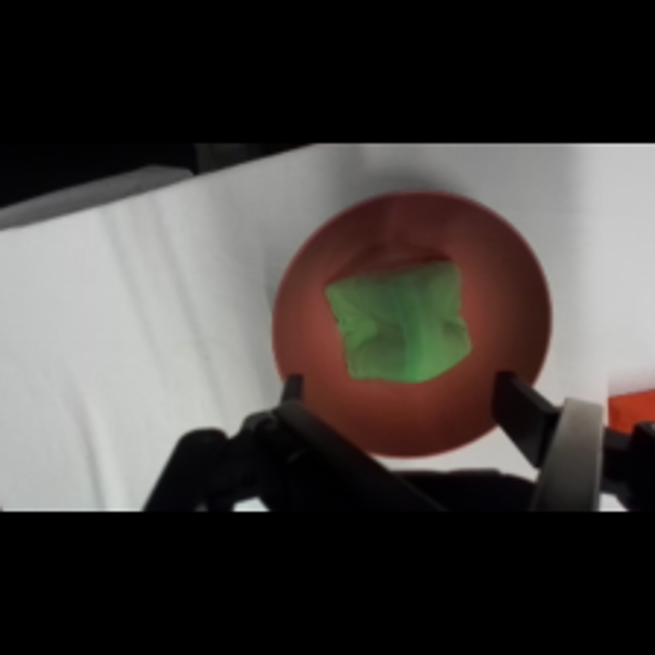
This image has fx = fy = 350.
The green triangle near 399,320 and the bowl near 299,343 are 7.1 centimeters apart.
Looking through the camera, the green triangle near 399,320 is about 24.1 centimeters away.
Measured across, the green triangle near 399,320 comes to 8.7 centimeters.
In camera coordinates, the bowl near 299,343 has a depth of 25.1 centimeters.
